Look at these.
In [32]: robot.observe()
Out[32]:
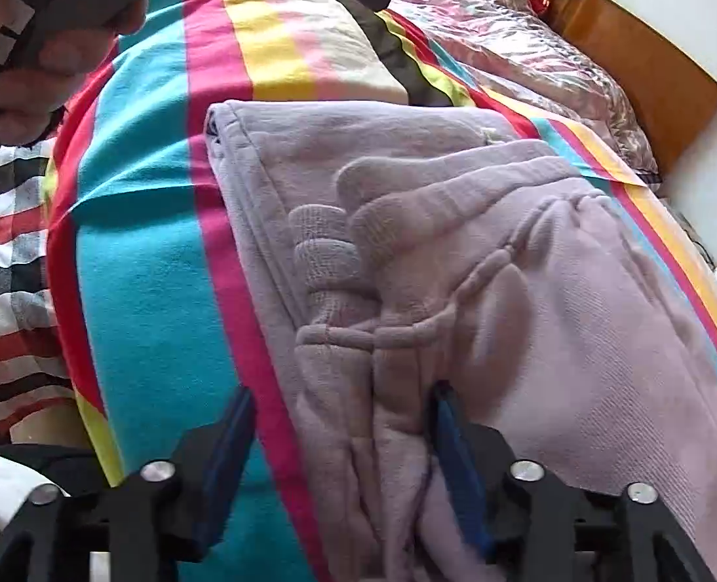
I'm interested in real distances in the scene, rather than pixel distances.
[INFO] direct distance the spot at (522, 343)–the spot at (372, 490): 6.8 centimetres.
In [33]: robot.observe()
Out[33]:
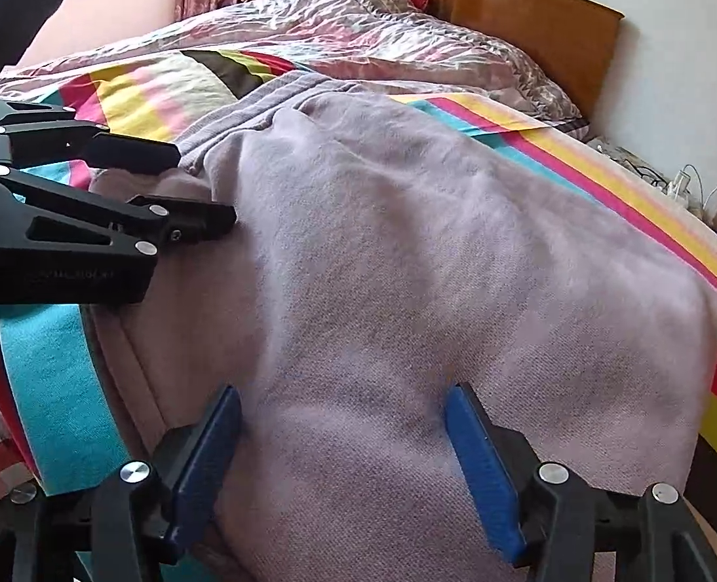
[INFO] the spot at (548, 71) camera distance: 123.9 centimetres.
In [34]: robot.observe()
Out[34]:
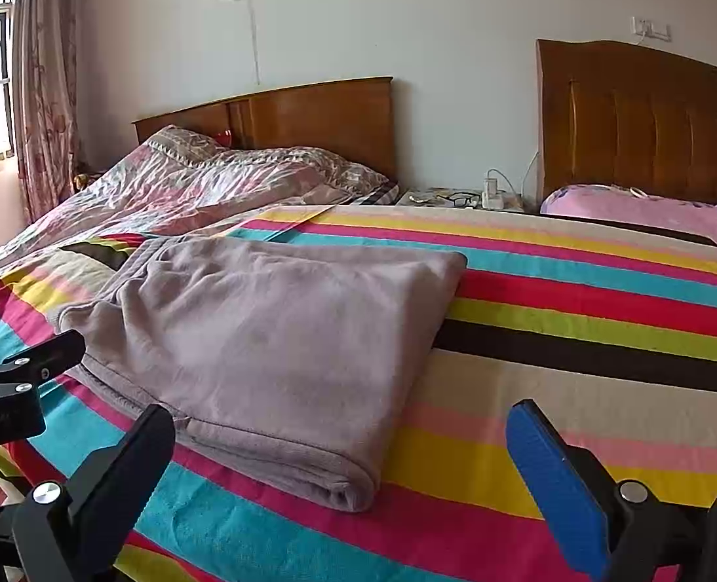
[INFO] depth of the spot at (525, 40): 130.0 centimetres.
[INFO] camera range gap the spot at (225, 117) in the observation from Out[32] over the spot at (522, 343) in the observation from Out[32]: 5.0 centimetres.
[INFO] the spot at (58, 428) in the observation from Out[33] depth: 12.3 centimetres.
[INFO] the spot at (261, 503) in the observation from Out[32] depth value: 12.0 centimetres.
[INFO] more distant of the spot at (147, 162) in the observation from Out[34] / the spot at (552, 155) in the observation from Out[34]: The spot at (147, 162) in the observation from Out[34].
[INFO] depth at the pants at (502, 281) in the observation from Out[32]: 13.6 centimetres.
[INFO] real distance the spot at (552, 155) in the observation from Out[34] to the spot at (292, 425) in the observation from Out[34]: 152.7 centimetres.
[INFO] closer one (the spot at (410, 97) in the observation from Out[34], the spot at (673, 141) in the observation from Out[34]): The spot at (673, 141) in the observation from Out[34].
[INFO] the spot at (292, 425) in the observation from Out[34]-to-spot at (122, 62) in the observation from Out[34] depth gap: 164.0 centimetres.
